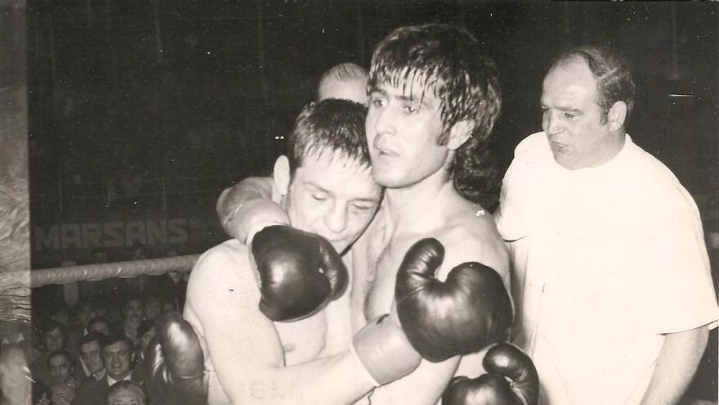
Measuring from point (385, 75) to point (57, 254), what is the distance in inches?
50.7

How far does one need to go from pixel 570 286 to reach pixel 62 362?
1817 mm

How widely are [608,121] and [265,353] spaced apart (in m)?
1.41

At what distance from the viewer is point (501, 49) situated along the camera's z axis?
2.29 m

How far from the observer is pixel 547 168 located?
7.69ft

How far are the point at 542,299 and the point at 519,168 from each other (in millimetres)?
470

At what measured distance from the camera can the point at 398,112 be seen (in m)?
2.17

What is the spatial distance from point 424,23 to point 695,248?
1.25m

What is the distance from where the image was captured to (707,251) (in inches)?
94.0

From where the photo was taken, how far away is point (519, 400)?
2.21 metres

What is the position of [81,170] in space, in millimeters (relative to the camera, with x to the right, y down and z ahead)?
(-942, -108, 2244)

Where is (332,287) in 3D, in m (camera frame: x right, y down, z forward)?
(-0.09, 0.28, 2.15)

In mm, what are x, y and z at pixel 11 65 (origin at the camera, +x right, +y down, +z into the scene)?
(-1191, -469, 2266)

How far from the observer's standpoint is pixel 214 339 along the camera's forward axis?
7.11ft

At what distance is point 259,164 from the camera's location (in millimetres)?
2238

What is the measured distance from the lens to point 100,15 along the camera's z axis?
2232 mm

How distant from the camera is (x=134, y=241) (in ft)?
7.44

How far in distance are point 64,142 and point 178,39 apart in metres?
0.52
